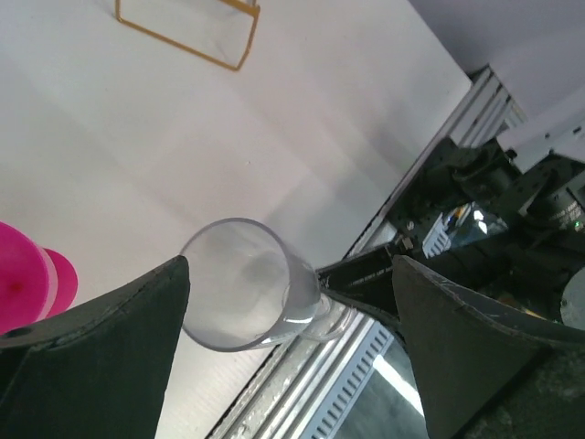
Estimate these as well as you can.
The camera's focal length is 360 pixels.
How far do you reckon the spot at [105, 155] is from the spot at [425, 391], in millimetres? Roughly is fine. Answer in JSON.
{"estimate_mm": 387}

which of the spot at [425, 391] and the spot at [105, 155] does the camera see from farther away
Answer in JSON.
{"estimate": "spot at [105, 155]"}

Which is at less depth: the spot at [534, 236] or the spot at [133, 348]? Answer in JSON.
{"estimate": "spot at [133, 348]"}

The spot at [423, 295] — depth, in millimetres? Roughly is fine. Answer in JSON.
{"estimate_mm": 112}

